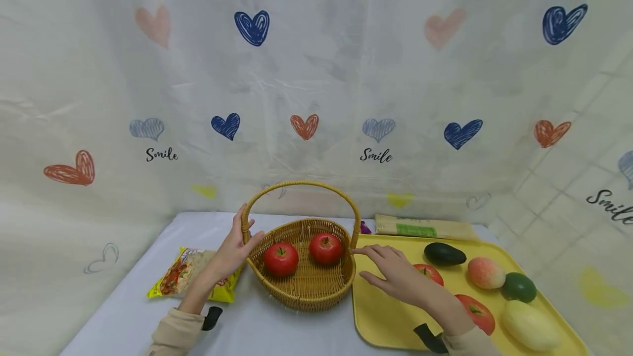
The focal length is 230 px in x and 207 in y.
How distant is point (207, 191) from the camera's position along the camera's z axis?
744mm

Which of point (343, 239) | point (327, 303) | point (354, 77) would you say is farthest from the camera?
point (343, 239)

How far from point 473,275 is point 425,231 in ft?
0.539

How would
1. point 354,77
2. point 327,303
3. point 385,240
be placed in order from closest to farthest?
point 327,303 → point 354,77 → point 385,240

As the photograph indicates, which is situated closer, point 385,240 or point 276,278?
point 276,278

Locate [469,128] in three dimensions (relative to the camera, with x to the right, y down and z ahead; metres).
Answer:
(0.394, -0.134, 0.572)

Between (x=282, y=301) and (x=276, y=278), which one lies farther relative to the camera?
(x=276, y=278)

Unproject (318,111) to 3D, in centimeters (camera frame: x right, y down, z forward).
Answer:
(2.5, -19.3, 60.6)

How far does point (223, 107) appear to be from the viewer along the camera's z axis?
0.614 meters

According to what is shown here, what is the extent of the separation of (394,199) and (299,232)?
313 millimetres

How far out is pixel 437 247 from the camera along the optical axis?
595 mm

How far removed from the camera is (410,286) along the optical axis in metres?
0.391

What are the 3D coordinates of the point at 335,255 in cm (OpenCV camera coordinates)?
(6.7, 21.5, 58.2)

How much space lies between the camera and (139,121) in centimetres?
55.5

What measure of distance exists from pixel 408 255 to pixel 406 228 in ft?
0.301

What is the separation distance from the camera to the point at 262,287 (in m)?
0.553

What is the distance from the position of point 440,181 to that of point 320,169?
0.340 m

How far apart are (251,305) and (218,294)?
7.8cm

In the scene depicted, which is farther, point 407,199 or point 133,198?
point 407,199

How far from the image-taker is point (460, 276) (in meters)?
0.577

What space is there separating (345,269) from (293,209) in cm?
29.3

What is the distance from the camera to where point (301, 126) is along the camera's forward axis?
629 millimetres

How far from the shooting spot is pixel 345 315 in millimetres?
494
